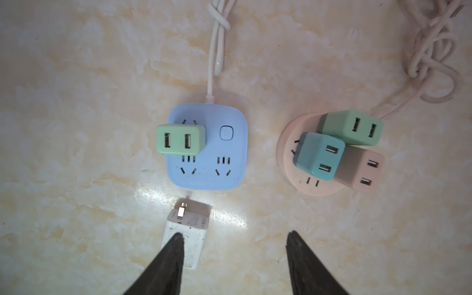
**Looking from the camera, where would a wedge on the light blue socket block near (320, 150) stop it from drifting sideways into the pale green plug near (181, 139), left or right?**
left

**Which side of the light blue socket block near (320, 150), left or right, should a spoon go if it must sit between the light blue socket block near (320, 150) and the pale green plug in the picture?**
left

